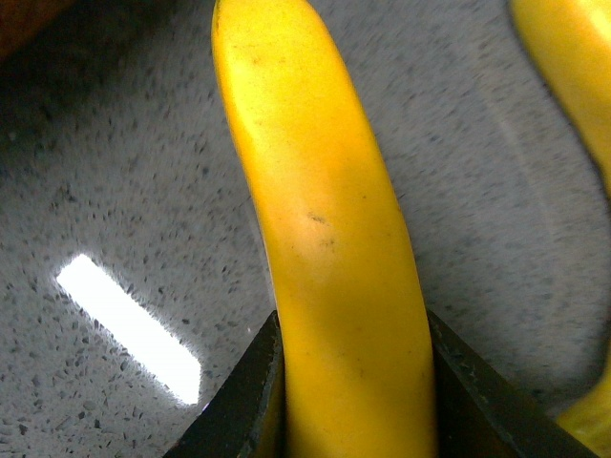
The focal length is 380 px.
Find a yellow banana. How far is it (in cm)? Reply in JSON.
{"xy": [347, 286], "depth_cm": 7.3}
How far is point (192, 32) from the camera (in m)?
0.145
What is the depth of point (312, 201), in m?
0.076
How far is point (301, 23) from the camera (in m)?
0.085
